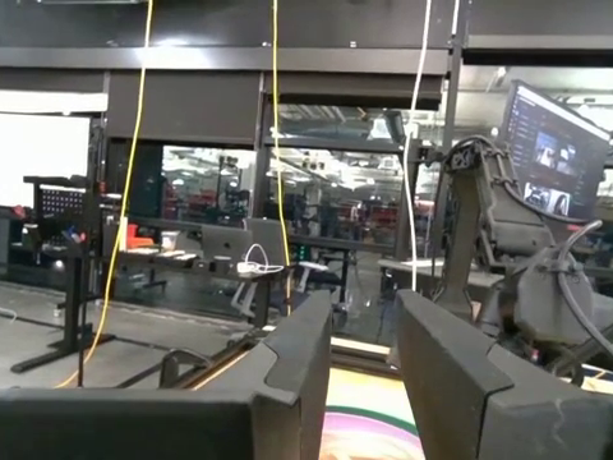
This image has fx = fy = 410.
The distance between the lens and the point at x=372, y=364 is 0.7 m.
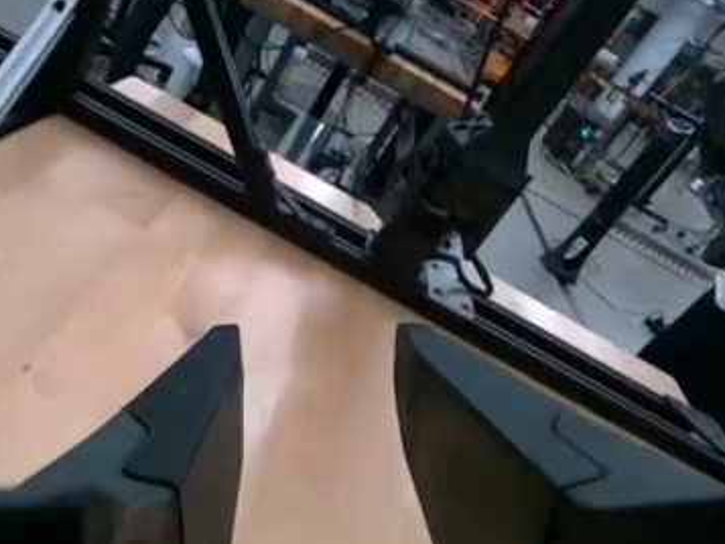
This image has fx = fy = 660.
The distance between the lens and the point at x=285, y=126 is 3.2 m.
